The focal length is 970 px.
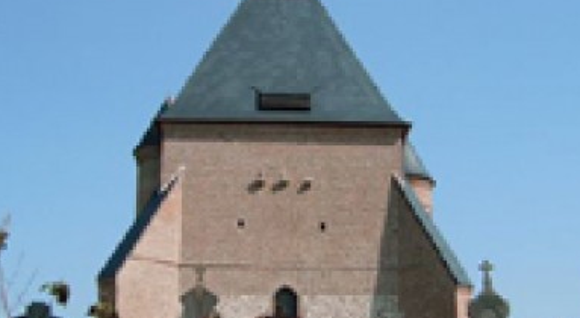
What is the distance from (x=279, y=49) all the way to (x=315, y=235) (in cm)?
607

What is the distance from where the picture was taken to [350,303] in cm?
2617

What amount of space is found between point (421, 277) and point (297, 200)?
13.1ft

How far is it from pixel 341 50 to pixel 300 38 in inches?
51.6

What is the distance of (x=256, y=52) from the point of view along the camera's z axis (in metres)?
29.1

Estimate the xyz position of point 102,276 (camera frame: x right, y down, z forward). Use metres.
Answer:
(-4.79, 3.00, 24.72)

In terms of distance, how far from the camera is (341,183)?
27.1 metres

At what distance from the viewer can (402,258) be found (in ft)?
87.2

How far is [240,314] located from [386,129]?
6.64 metres

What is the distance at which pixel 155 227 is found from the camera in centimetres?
2548

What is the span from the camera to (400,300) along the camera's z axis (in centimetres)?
2626

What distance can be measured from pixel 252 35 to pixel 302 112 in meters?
3.61

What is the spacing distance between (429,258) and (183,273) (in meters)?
6.60

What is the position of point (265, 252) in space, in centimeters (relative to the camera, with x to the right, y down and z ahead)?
(-66, 254, 2643)

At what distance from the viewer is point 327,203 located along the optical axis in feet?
88.4

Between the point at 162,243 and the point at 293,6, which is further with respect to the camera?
the point at 293,6

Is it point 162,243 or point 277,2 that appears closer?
point 162,243

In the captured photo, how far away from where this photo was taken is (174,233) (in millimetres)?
26243

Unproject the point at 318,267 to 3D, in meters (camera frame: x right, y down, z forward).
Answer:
(0.79, 2.96, 26.51)

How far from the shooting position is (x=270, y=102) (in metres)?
27.6

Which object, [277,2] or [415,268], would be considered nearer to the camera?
[415,268]
